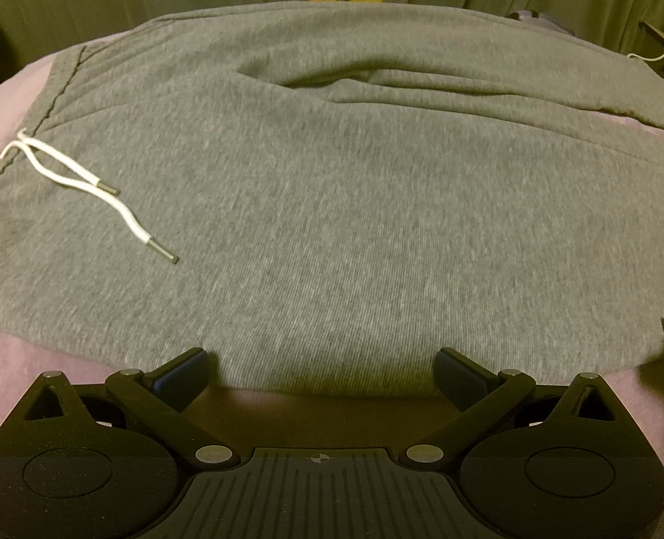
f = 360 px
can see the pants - yes
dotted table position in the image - can't see any dotted table
